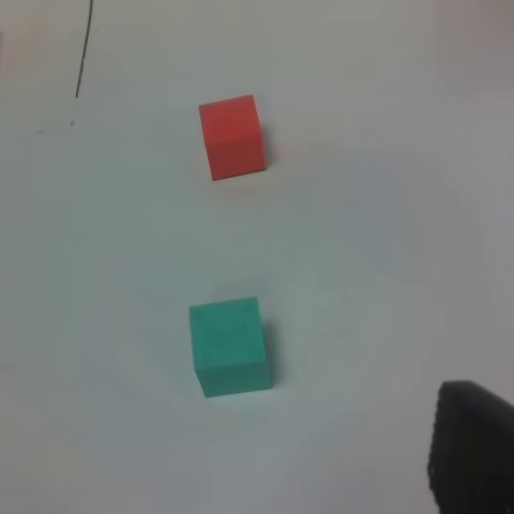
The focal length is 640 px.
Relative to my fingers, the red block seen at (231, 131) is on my right.
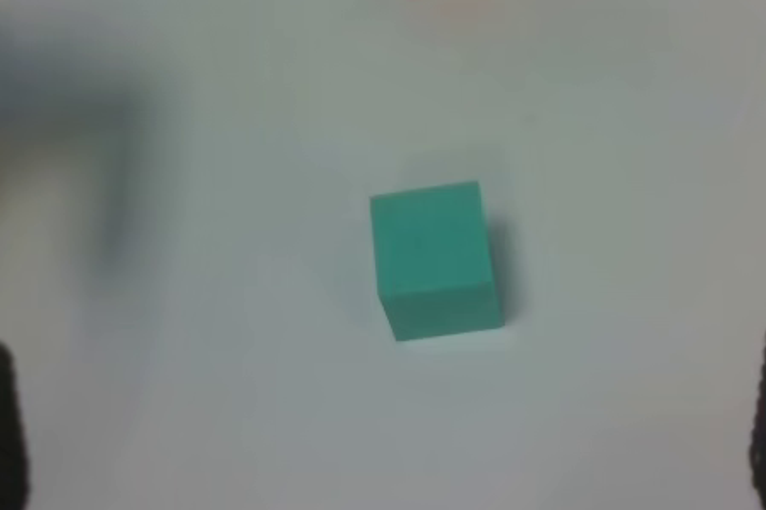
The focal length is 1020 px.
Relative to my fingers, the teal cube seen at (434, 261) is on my right.
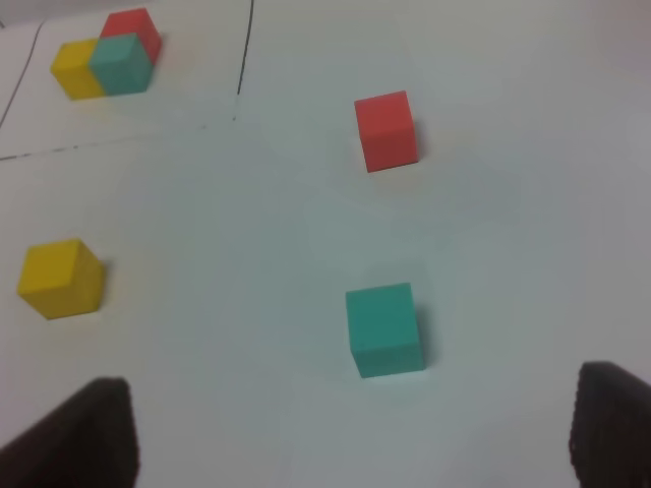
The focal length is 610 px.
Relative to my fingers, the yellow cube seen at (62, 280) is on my left.
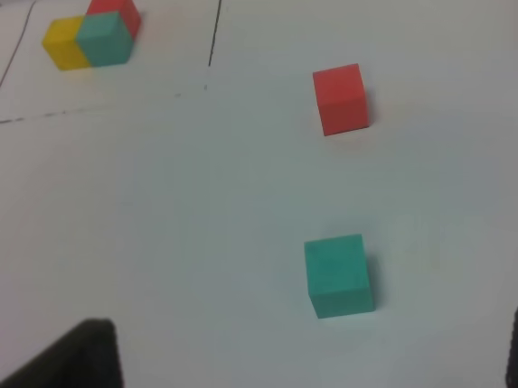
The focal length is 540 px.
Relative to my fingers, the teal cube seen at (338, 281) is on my right.
